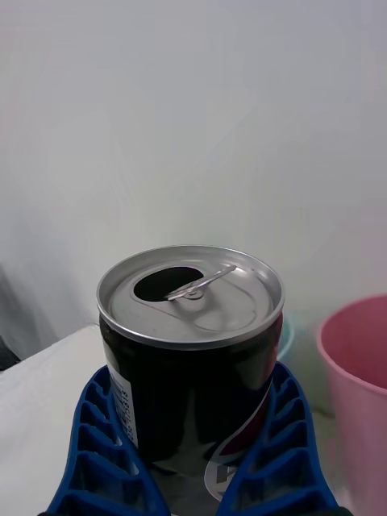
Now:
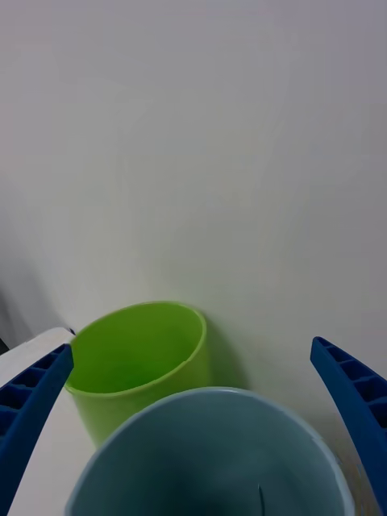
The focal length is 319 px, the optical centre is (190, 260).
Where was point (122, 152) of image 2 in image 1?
[155, 171]
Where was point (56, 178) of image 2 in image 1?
[101, 195]
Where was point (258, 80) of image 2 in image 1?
[238, 125]
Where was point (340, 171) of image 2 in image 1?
[283, 169]
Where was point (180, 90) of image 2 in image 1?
[194, 131]
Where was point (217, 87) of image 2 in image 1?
[216, 129]
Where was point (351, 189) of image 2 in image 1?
[289, 179]
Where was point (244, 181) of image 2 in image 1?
[234, 181]
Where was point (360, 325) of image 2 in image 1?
[306, 258]
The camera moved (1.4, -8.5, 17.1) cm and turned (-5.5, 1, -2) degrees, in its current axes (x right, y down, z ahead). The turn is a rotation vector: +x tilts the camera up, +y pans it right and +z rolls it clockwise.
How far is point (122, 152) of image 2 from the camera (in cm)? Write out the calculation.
In image 1: (155, 171)
Lens distortion: small
Without the rotation = (155, 171) rotated by (5.5, -1, 2) degrees = (152, 135)
Disparity in x = 152 − 122 = 30 px
Pixels from centre = 152 − 190 = -38 px
Depth = (focal length × move right − pixels from centre × move ahead) / disparity = (319 × 1.4 − (-38) × 17.1) / 30 = (446.6 − (-649.8)) / 30 = 1096.4 / 30 = 36.5 cm
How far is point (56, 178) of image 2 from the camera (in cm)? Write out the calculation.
In image 1: (101, 195)
Lens distortion: small
Without the rotation = (101, 195) rotated by (5.5, -1, 2) degrees = (96, 159)
Disparity in x = 96 − 56 = 40 px
Pixels from centre = 96 − 190 = -94 px
Depth = (focal length × move right − pixels from centre × move ahead) / disparity = (319 × 1.4 − (-94) × 17.1) / 40 = (446.6 − (-1607.4)) / 40 = 2054 / 40 = 51.4 cm
